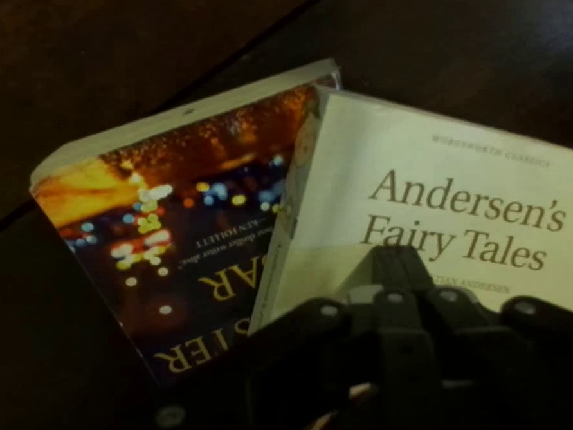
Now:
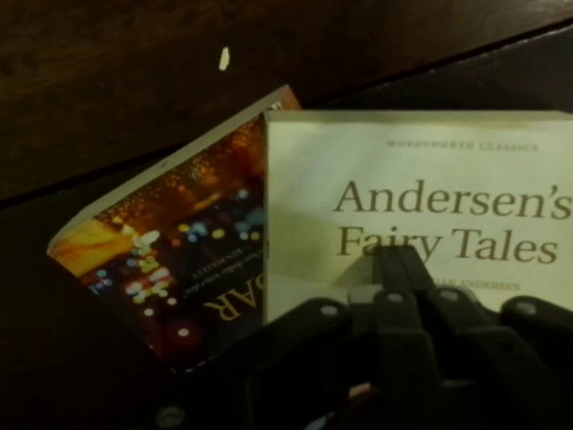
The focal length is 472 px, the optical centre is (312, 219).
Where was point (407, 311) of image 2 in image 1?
on the gripper
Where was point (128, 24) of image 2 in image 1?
out of view
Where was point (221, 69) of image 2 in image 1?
out of view
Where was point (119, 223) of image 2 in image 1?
moved
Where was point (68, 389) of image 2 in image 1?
out of view
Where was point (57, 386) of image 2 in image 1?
out of view
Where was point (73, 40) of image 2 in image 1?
out of view
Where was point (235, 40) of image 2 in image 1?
out of view
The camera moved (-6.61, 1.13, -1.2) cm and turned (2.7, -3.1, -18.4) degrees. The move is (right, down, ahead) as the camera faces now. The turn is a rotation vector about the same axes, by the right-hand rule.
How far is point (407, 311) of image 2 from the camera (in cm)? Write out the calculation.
In image 1: it moves with the camera, so can't triangulate
Depth by eye ≈ 12.0 cm
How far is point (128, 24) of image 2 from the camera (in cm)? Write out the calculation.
In image 1: out of view, so can't triangulate
Depth by eye ≈ 18.4 cm
